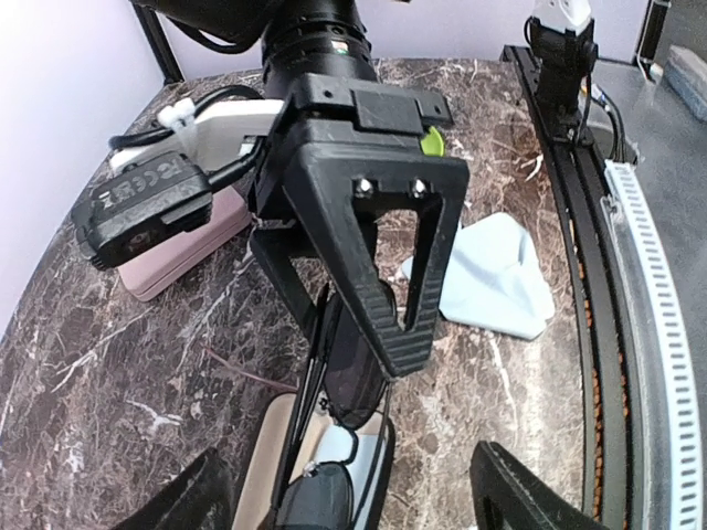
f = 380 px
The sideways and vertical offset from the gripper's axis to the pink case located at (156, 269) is 20.2 centimetres left and 6.5 centimetres down.
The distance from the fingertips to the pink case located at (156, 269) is 34.3 centimetres.
